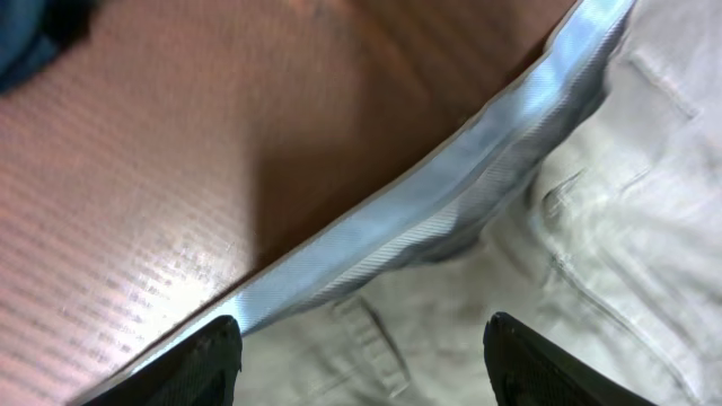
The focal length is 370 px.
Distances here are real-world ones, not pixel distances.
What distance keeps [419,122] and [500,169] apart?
1.71 inches

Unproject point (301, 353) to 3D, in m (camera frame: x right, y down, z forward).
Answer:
(-0.027, 0.063, 0.154)

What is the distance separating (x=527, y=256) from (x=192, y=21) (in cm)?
17.4

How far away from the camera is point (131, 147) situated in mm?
136

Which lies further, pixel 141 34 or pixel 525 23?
pixel 525 23

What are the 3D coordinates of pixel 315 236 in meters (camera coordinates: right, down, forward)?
(-0.020, 0.013, 0.150)

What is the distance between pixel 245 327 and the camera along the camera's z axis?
0.485 feet

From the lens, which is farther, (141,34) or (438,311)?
(438,311)

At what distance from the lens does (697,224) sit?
0.628ft

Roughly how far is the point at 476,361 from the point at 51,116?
200 millimetres

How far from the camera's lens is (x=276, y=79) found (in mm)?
145

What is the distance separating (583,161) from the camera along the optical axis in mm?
168

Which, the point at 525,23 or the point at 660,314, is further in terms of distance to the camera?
the point at 660,314

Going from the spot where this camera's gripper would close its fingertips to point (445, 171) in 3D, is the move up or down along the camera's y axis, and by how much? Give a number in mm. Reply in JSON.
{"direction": "up", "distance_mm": 47}

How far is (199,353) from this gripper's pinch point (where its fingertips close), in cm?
4.0

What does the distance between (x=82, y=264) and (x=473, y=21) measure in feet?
0.609

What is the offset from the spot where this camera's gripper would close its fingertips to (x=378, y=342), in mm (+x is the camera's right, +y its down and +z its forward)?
(7, 27, 66)

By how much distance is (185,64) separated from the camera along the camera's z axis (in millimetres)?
138

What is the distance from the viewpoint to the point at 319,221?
0.500 feet

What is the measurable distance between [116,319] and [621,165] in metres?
0.228

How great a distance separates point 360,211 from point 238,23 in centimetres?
8.8

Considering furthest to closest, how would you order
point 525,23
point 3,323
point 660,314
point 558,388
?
point 660,314 → point 525,23 → point 3,323 → point 558,388

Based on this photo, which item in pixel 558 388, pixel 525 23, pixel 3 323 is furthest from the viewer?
pixel 525 23

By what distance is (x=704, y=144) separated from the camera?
0.623ft

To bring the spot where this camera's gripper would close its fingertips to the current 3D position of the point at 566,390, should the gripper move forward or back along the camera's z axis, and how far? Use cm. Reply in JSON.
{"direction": "back", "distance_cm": 3.5}

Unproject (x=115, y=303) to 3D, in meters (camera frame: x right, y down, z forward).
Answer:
(-0.095, 0.038, 0.138)

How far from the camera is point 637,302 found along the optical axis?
0.188 meters
